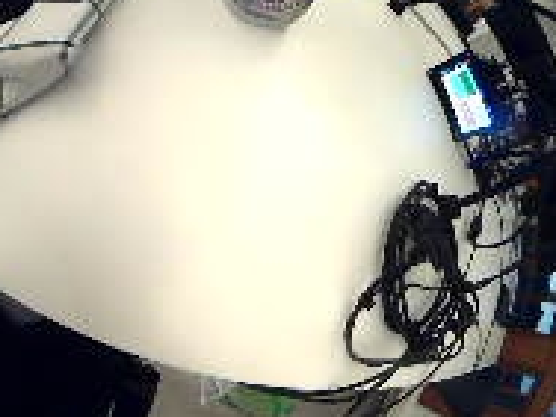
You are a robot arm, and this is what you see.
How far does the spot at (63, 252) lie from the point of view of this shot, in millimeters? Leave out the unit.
95

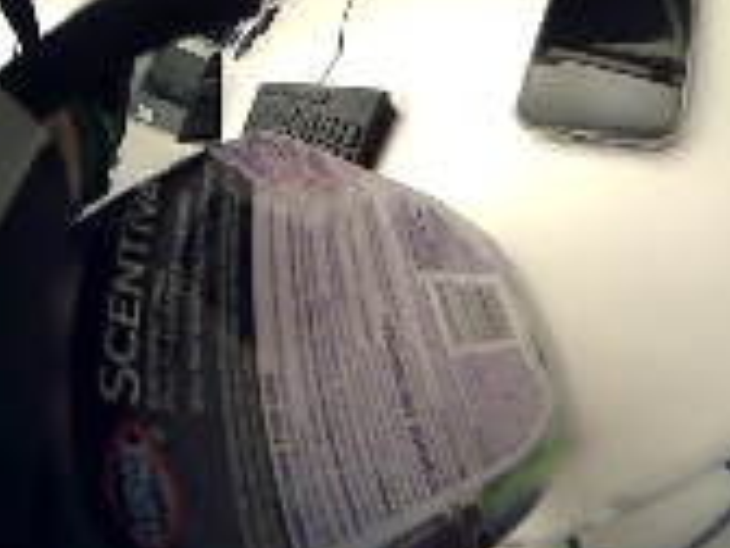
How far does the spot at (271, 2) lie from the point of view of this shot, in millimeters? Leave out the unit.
1117

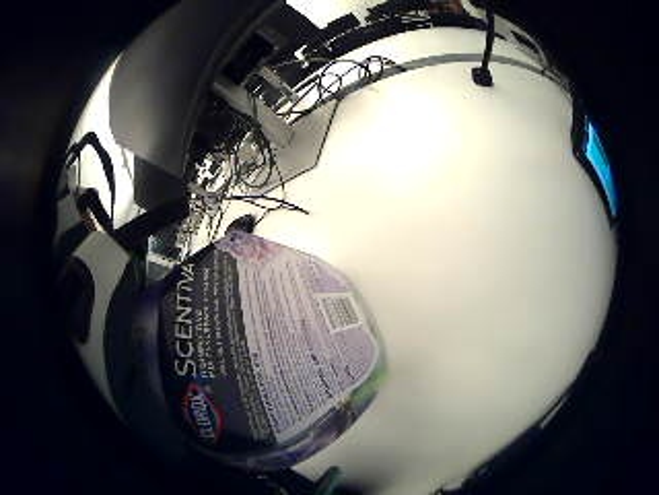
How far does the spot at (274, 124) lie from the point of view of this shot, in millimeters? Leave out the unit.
281

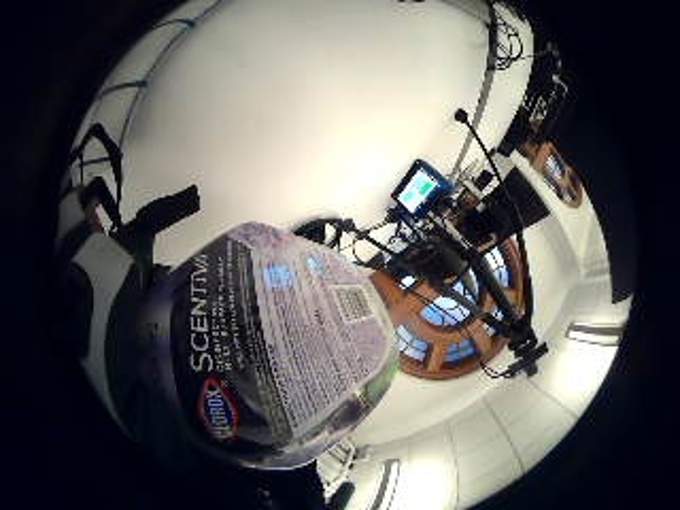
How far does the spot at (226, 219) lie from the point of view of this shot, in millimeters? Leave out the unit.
187

